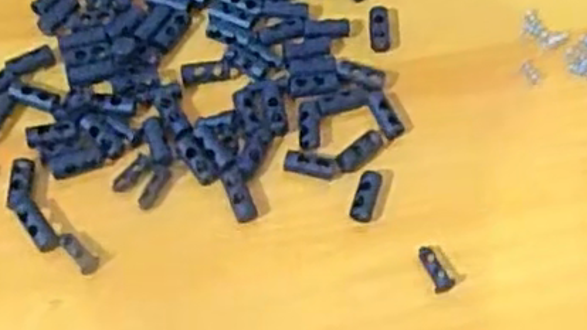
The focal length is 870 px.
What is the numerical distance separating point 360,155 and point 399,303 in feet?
0.188

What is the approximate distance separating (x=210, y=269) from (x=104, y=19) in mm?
112

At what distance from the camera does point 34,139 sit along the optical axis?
12.09 inches

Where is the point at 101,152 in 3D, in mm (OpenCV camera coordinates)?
(-68, -5, 306)

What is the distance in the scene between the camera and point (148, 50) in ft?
1.080

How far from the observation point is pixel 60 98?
1.036ft

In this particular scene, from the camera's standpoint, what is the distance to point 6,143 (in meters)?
0.307

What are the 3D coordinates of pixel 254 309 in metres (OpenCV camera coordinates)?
(-0.013, 0.047, 0.283)

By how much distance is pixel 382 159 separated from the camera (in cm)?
31.8

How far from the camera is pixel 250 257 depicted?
0.294 meters

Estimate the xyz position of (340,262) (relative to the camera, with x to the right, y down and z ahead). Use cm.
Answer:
(1.6, 3.3, 29.6)

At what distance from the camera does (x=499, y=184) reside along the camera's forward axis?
1.049 ft

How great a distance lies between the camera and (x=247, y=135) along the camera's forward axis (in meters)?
0.313

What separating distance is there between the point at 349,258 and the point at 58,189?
0.104 metres

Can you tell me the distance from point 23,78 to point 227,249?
0.101m

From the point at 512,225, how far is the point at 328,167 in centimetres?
6.8

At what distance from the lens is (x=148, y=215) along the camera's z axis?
30.0 cm

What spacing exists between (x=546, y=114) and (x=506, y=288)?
0.075 metres

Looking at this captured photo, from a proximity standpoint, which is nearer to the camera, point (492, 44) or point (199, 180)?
point (199, 180)

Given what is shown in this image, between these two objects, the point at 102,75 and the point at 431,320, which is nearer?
the point at 431,320
